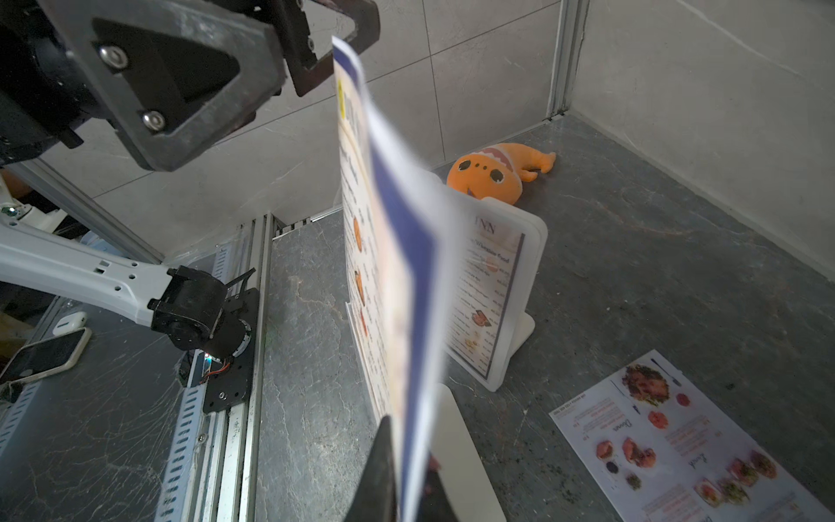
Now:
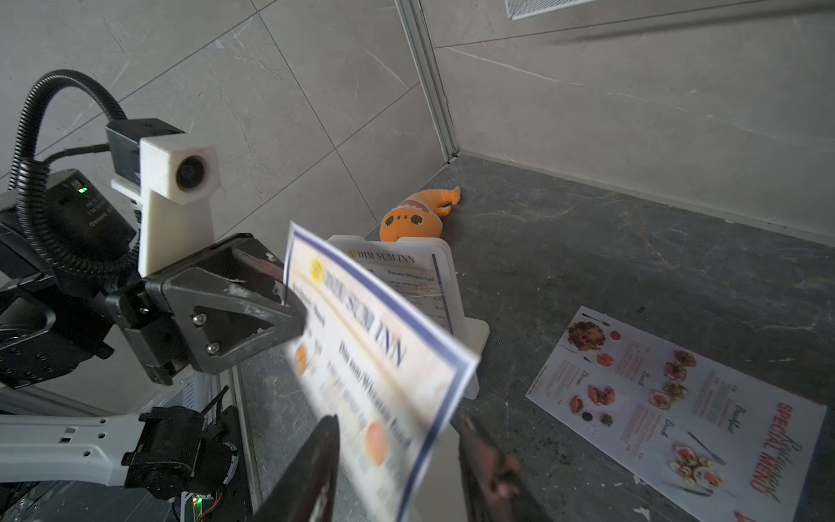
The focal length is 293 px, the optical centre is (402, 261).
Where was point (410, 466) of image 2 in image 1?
moved
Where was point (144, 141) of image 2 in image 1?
moved
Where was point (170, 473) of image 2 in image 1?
[191, 328]
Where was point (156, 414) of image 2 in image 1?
[183, 273]
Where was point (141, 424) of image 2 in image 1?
[168, 278]
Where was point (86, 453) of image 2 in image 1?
[117, 288]
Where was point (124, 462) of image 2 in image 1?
[149, 306]
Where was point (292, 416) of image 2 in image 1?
[306, 322]
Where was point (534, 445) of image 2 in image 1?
[540, 465]
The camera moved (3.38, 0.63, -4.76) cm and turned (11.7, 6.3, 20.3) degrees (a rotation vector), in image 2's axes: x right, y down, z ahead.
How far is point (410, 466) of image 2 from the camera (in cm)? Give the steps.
In image 1: it moved, so can't triangulate
Estimated depth ≈ 10.0 cm
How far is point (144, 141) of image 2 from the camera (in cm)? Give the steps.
In image 1: it moved, so can't triangulate
Estimated depth ≈ 15.1 cm
